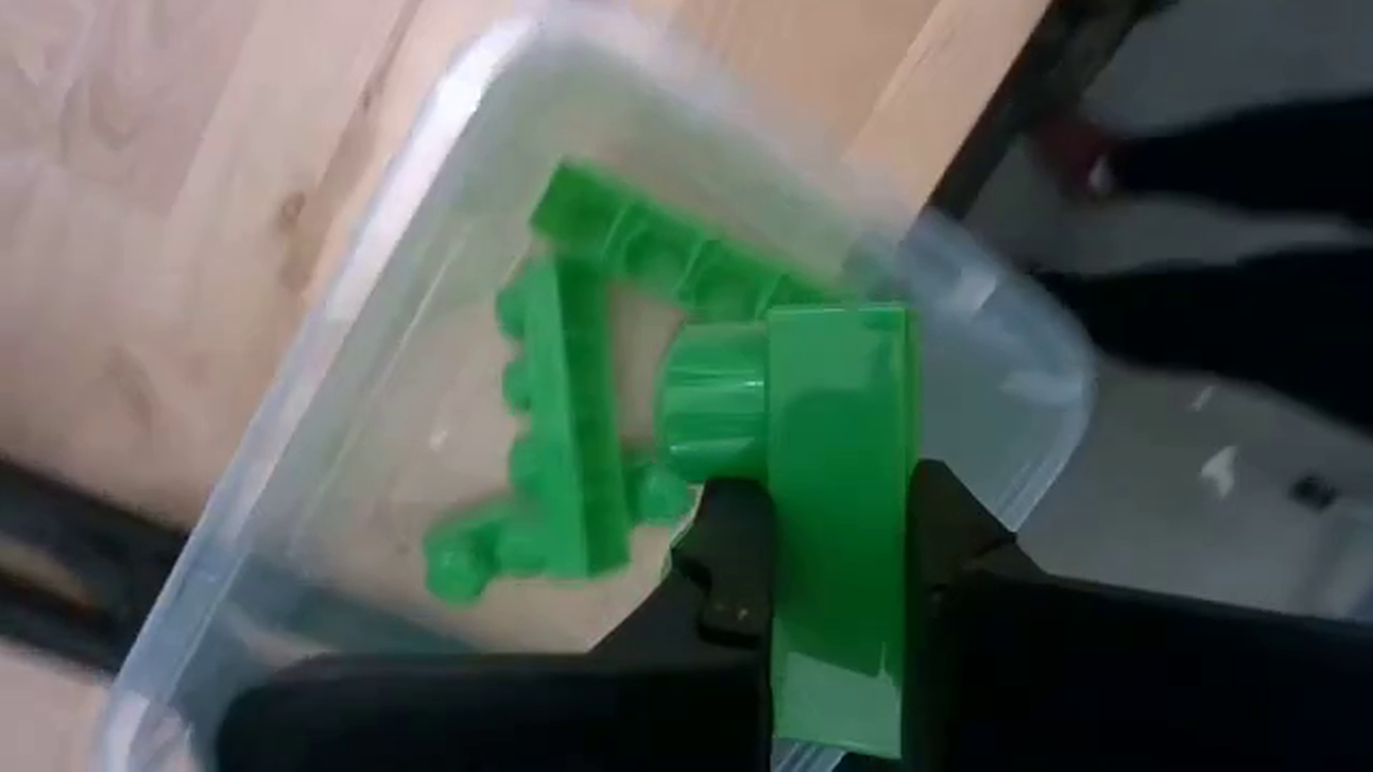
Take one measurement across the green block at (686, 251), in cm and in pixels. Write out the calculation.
Real span: about 3.1 cm
Opposite edges: (663, 299), (700, 226)
Span in pixels = sqrt((700 - 663)^2 + (299 - 226)^2) = 82 px
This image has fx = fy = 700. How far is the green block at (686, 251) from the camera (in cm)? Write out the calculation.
Depth = focal length * real span / span in pixels = 700 * 3.1 / 82 = 26.5 cm
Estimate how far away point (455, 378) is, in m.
0.320
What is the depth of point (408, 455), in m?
0.327
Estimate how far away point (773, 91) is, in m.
0.302
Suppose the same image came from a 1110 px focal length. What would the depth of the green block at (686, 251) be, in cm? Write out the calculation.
Depth = focal length * real span / span in pixels = 1110 * 3.1 / 82 = 42.0 cm
